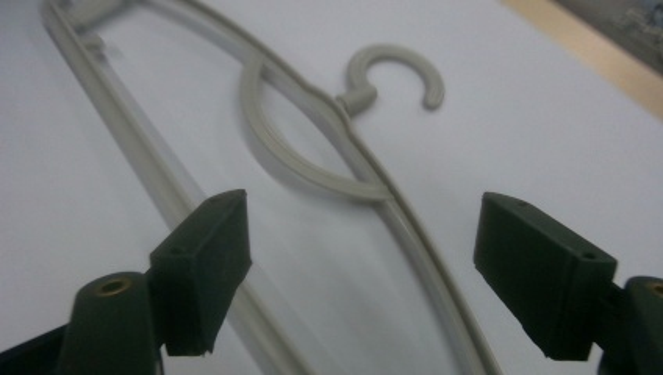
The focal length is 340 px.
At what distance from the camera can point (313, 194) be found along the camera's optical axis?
17.6 cm

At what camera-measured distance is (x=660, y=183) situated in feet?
0.704

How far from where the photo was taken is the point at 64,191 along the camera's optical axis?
15.9 centimetres

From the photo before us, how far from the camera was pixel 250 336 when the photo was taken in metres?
0.141

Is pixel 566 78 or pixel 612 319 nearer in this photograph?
pixel 612 319

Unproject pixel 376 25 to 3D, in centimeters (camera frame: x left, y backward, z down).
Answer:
(-3.3, -24.7, -11.8)

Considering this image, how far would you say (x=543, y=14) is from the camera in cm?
31.4

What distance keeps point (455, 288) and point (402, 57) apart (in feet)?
0.507

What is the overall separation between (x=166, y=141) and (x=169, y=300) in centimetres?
13.5

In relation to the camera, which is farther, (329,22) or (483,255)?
(329,22)

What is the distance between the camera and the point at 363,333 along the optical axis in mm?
148

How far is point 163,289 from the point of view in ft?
0.213

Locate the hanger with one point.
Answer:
[313,175]

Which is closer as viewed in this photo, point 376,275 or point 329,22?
point 376,275

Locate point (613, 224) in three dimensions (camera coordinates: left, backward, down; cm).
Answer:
(-16.3, -19.4, 2.1)

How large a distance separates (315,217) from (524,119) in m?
0.159

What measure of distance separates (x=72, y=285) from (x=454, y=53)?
0.263 meters

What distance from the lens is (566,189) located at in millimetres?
202
